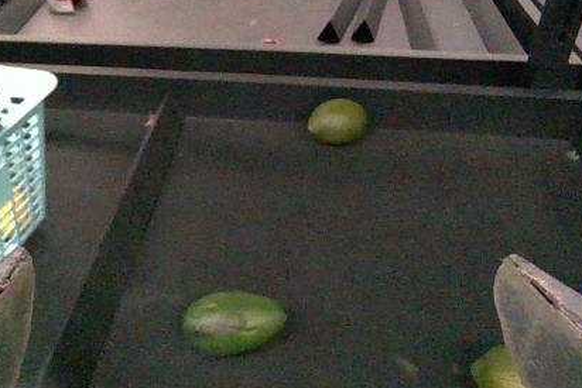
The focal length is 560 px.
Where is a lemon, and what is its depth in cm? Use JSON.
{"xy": [338, 122], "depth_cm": 82.7}
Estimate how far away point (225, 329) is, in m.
0.530
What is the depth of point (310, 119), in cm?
87.1
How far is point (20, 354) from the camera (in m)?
0.093
